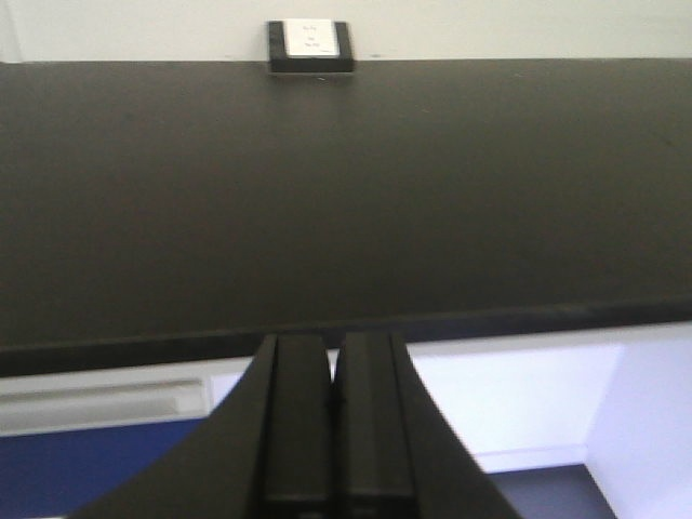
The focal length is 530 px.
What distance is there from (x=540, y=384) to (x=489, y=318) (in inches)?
28.13

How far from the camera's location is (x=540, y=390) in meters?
1.004

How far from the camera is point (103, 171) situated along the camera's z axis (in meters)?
0.553

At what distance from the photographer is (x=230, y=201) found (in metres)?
0.505

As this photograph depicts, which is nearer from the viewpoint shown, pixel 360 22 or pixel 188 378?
pixel 188 378

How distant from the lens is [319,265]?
0.417 meters

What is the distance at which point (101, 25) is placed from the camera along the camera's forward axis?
35.40 inches

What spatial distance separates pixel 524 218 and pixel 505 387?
59.3 centimetres

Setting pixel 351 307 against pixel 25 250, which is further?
pixel 25 250

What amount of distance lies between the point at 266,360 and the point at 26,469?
16.34 inches

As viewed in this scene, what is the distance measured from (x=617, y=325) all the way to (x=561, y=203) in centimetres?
15.8

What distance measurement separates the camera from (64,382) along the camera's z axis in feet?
1.165

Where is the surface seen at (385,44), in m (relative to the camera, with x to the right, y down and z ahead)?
(0.101, -0.354, 0.989)

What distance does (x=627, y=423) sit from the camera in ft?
3.147

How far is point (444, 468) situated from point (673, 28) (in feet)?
4.161

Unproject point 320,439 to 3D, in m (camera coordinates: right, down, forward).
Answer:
(-0.002, 0.033, 0.087)

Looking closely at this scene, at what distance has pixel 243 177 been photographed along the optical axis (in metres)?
0.552

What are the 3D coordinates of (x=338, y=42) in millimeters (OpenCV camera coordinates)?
(14, -331, 916)

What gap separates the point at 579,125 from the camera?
2.334ft

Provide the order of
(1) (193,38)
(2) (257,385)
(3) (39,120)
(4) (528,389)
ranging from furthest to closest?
(4) (528,389)
(1) (193,38)
(3) (39,120)
(2) (257,385)

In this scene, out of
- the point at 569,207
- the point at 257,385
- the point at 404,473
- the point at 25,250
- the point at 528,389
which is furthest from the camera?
the point at 528,389

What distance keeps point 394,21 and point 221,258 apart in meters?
0.712

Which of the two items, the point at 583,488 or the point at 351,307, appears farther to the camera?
the point at 583,488
